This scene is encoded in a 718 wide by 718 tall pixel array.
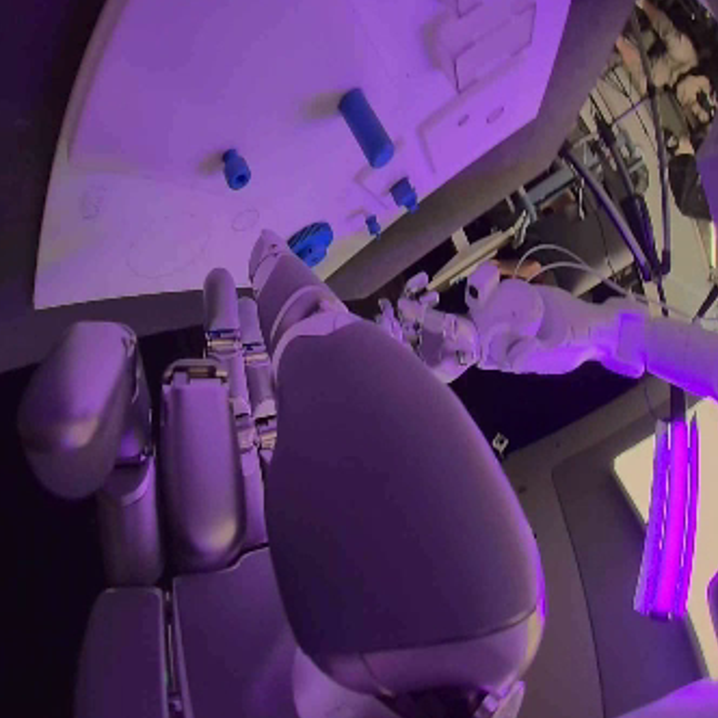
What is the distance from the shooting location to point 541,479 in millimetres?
2688

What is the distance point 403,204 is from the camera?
299mm

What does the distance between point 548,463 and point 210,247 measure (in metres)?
3.51

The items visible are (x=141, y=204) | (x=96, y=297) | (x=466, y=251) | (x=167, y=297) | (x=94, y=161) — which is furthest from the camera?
(x=466, y=251)

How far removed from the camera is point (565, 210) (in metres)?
1.27

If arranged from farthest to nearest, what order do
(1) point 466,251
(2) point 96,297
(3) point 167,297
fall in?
1. (1) point 466,251
2. (3) point 167,297
3. (2) point 96,297

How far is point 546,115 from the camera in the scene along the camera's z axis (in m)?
0.33

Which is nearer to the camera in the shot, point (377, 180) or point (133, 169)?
point (133, 169)

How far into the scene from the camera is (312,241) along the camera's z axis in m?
0.29

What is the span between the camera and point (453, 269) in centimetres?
174.2

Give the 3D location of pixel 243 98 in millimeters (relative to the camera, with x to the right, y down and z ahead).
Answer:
(-55, -108, 118)

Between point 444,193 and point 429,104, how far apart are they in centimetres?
24.2

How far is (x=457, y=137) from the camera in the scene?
26.7 centimetres

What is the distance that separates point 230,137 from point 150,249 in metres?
0.09

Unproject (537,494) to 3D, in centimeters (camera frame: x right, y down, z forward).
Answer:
(186.6, 108.4, 259.8)

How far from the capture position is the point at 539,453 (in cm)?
292.2

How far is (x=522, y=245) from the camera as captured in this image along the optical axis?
1.42 m

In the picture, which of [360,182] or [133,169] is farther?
[360,182]

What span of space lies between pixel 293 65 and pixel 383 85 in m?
0.07

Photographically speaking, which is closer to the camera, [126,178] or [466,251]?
[126,178]

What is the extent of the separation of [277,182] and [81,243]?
0.457 feet

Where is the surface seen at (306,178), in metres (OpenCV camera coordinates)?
(-0.039, -0.114, 0.209)

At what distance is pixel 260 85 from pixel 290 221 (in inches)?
5.37
